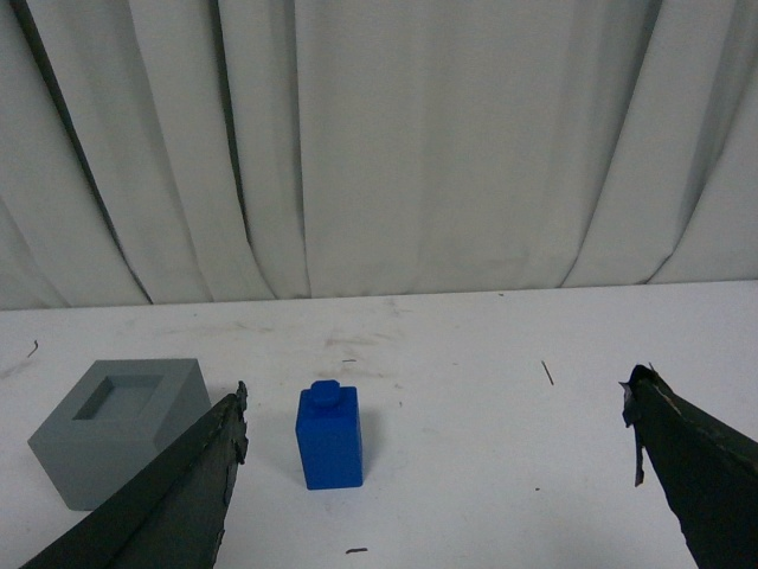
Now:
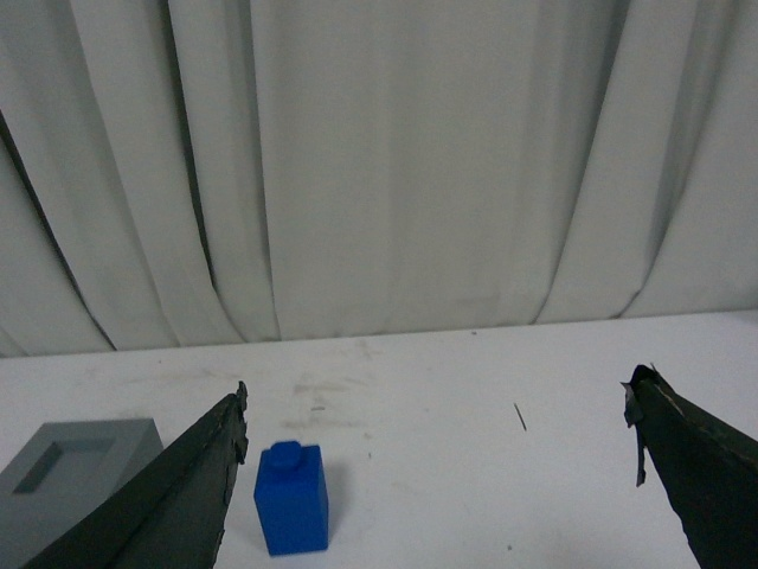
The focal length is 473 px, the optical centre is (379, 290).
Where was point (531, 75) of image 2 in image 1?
[571, 29]
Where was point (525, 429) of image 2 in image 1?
[552, 384]
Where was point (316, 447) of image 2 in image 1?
[353, 388]
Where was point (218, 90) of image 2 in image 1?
[258, 43]
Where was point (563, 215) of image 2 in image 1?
[596, 176]
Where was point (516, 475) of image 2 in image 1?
[543, 426]
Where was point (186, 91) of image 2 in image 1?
[227, 44]
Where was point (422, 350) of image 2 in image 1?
[449, 309]
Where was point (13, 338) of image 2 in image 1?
[57, 289]
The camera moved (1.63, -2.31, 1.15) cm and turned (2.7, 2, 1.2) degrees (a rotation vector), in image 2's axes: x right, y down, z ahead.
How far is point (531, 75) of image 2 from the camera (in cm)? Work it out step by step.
Match in image 1: (571, 29)
Lens distortion: small
With the camera's turn undone = (571, 29) rotated by (-2.7, -2, -1.2) degrees = (543, 57)
Disparity in y = 57 - 75 = -18 px
Pixels from centre = 57 - 290 = -233 px
Depth = (focal length * move down - pixels from centre * move ahead) / disparity = (473 * (-2.31) - (-233) * 1.15) / (-18) = (-1092.63 - (-267.95)) / (-18) = -824.68 / (-18) = 45.8 cm
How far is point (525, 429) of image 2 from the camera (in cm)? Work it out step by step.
Match in image 1: (552, 384)
Lens distortion: small
With the camera's turn undone = (552, 384) rotated by (-2.7, -2, -1.2) degrees = (537, 403)
Disparity in y = 403 - 429 = -26 px
Pixels from centre = 403 - 290 = 113 px
Depth = (focal length * move down - pixels from centre * move ahead) / disparity = (473 * (-2.31) - 113 * 1.15) / (-26) = (-1092.63 - 129.95) / (-26) = -1222.58 / (-26) = 47.0 cm
